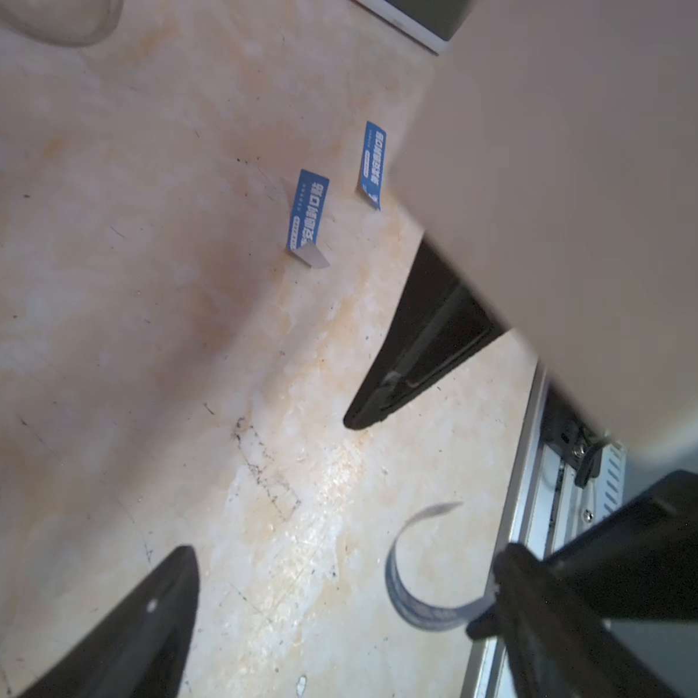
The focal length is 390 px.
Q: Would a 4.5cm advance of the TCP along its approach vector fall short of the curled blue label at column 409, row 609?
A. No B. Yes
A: B
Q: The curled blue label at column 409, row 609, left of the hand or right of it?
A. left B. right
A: B
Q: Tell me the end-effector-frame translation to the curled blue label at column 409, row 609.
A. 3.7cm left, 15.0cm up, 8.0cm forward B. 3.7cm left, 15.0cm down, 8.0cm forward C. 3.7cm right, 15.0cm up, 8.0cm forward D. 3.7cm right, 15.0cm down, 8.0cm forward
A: D
